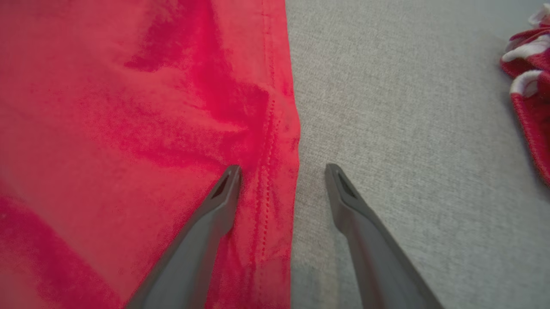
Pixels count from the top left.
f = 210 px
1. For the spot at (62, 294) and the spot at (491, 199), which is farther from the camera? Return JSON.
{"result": "spot at (491, 199)"}
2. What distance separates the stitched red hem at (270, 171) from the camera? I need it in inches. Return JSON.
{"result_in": 4}
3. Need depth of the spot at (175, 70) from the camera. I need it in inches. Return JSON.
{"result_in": 5}
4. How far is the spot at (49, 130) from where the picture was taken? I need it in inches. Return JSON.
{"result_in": 4}
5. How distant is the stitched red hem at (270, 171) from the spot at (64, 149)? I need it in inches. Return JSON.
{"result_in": 4}
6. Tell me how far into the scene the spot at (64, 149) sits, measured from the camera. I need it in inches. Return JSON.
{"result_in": 4}
